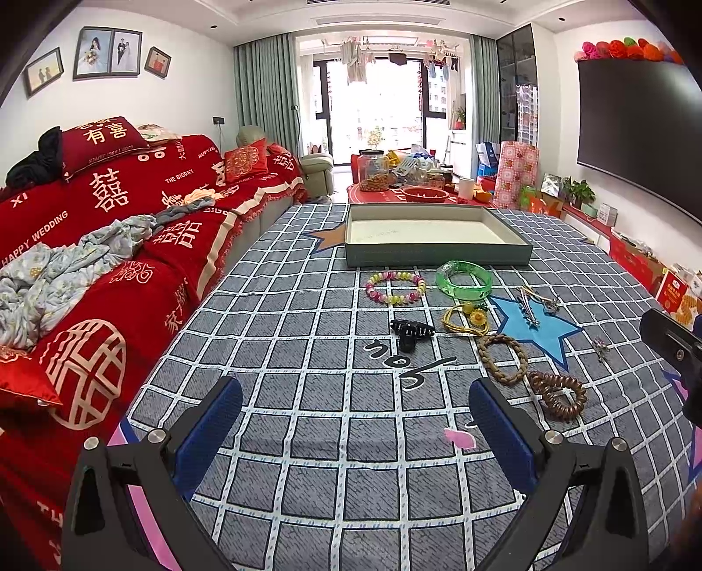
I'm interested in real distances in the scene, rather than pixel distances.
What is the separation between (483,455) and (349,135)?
4995 millimetres

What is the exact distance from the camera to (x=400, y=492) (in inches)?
5.35

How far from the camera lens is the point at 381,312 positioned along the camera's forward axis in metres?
0.288

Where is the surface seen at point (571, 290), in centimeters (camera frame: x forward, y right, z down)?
(30.4, 31.9, -1.6)

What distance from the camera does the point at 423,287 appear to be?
312 mm

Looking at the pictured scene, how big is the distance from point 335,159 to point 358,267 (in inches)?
186.53

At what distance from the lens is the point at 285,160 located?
6.724 ft

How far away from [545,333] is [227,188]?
198.4 cm

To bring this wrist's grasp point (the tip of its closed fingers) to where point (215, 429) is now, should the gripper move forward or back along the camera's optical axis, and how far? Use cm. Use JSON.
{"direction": "back", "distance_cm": 5.1}

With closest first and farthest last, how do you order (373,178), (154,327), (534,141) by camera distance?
(154,327), (373,178), (534,141)

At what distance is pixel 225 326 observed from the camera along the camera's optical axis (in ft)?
0.932

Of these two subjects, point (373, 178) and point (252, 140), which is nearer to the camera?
point (373, 178)

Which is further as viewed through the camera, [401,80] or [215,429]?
[401,80]

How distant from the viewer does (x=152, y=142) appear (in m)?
1.114

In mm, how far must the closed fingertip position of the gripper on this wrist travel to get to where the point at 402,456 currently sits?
80

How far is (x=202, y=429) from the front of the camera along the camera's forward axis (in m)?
0.070

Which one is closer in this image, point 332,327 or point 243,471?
point 243,471

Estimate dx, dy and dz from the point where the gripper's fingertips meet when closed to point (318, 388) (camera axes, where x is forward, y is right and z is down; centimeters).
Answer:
(8.0, -2.9, 3.6)

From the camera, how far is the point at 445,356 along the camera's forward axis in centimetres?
22.9

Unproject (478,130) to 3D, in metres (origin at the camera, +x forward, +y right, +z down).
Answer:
(2.731, 1.601, -2.202)

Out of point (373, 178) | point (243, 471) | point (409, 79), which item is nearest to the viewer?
point (243, 471)

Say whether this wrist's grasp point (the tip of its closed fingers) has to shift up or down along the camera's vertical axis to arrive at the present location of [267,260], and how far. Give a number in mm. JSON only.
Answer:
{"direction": "up", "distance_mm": 100}

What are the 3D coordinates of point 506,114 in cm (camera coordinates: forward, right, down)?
(238.5, 189.1, -231.8)

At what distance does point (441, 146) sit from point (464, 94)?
112.4 cm

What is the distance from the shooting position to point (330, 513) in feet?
0.413

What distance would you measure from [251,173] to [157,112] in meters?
1.041

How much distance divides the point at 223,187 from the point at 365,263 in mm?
1852
